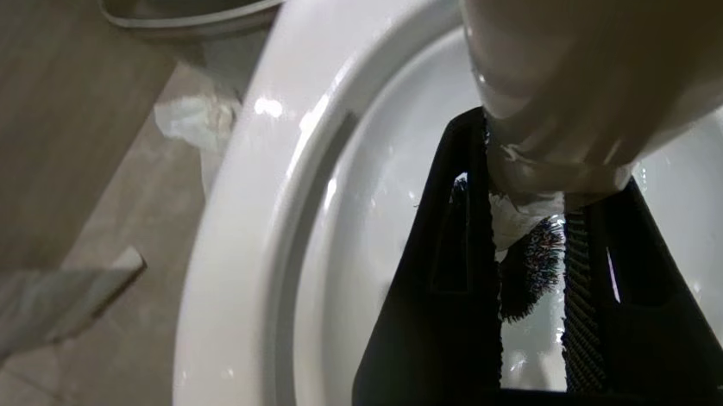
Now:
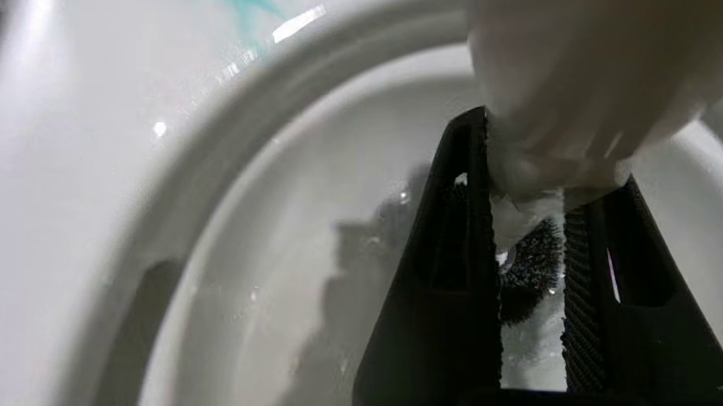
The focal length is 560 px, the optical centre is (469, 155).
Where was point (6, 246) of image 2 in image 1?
[291, 76]
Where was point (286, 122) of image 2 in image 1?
[435, 40]
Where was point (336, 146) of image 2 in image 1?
[459, 65]
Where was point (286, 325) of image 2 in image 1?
[405, 185]
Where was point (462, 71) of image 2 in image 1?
hidden
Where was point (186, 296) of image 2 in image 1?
[359, 139]
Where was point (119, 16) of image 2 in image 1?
out of view
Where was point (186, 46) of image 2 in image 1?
out of view
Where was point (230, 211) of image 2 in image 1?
[391, 92]
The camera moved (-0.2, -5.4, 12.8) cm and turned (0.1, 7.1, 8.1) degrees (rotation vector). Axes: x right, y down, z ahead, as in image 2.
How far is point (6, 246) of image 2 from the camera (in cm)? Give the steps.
Match in image 1: (291, 76)
Lens distortion: small
Without the rotation = (291, 76) rotated by (-0.1, -7.1, -8.1) degrees = (201, 105)
Disparity in x = 201 − 6 = 195 px
Pixels from centre = 201 − 469 = -268 px
Depth = (focal length × move right − pixels from centre × move ahead) / disparity = (560 × (-0.2) − (-268) × 12.8) / 195 = (-112 − (-3430.4)) / 195 = 3318.4 / 195 = 17.0 cm
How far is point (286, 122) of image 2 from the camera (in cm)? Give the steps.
Match in image 1: (435, 40)
Lens distortion: small
Without the rotation = (435, 40) rotated by (-0.1, -7.1, -8.1) degrees = (349, 50)
Disparity in y = 50 − 122 = -72 px
Pixels from centre = 50 − 155 = -105 px
Depth = (focal length × move down − pixels from centre × move ahead) / disparity = (560 × (-5.4) − (-105) × 12.8) / (-72) = (-3024 − (-1344)) / (-72) = -1680 / (-72) = 23.3 cm
